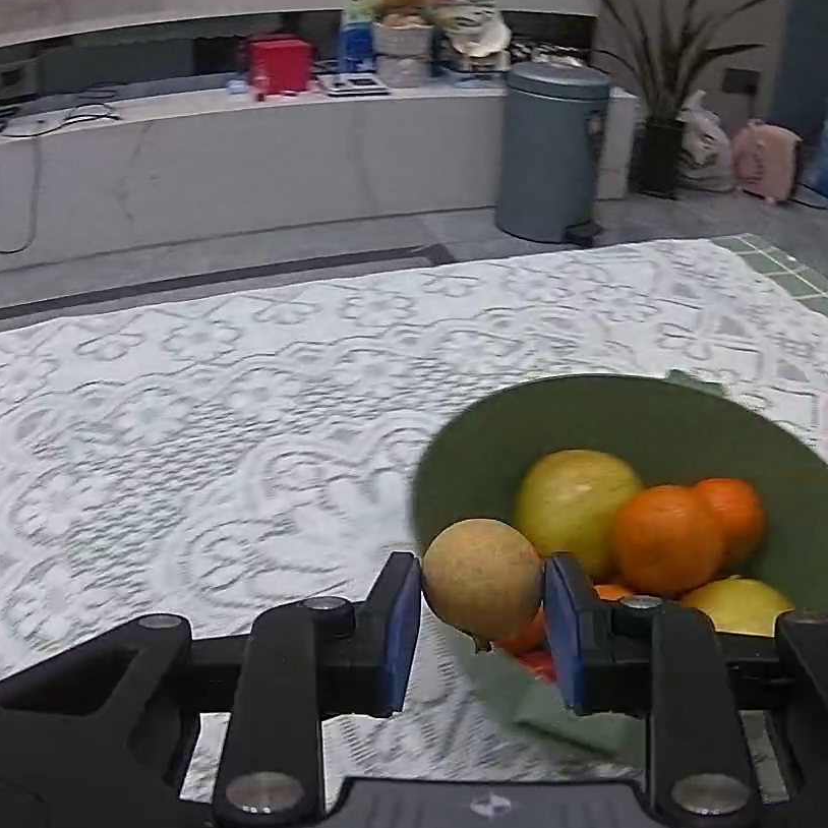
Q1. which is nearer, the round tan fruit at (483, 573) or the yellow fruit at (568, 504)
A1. The round tan fruit is in front.

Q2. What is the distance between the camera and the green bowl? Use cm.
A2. 37.9 centimeters.

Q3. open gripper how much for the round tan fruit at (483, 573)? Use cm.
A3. I'd estimate 2.5 centimeters.

